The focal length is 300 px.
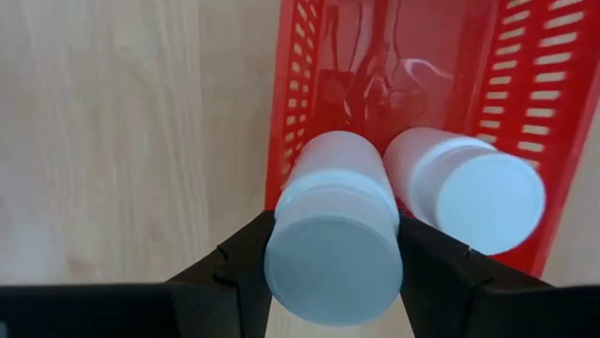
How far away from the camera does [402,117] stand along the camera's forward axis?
0.537 ft

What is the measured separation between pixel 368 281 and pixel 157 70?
0.502 feet

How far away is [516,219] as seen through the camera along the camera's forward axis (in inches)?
3.89

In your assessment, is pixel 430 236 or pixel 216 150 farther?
pixel 216 150

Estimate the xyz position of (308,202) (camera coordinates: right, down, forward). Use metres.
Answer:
(0.002, 0.008, 0.079)

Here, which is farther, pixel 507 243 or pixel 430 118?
pixel 430 118

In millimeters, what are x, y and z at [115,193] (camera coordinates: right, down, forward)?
(-111, 14, 181)

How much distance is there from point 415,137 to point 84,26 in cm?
18.0

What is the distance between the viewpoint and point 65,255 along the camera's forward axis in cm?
19.1

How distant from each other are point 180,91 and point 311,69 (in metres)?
0.07

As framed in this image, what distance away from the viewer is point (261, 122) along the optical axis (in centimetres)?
16.8

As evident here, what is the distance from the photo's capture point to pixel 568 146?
0.11m

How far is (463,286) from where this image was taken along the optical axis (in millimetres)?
61

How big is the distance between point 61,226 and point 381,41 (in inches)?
8.58

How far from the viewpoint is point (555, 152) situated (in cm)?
11.6

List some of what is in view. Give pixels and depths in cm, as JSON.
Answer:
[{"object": "small white cylindrical pill bottle", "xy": [335, 239], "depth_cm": 7.3}]

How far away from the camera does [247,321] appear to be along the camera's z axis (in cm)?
6.7

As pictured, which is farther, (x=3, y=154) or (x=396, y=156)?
(x=3, y=154)
